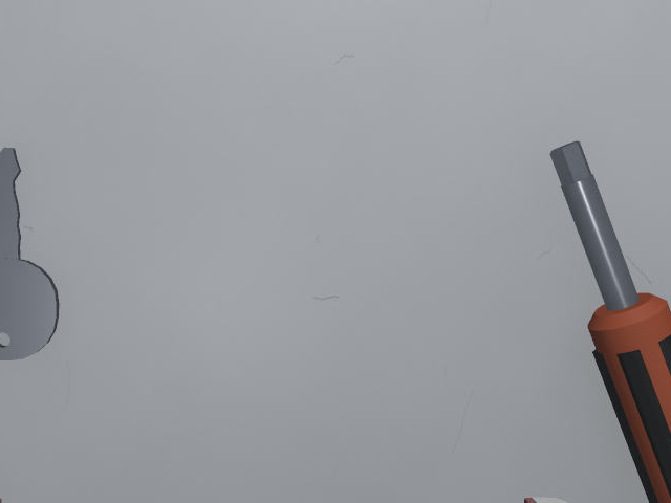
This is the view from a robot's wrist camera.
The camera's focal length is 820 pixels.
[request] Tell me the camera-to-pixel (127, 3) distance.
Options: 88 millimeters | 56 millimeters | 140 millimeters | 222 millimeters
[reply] 222 millimeters
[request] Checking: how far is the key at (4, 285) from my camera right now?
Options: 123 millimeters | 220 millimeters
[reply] 220 millimeters
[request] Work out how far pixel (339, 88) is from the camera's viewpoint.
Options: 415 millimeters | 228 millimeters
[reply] 228 millimeters
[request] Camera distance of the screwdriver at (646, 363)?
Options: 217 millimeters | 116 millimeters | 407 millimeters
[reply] 217 millimeters
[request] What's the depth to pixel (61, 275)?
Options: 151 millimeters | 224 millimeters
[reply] 224 millimeters
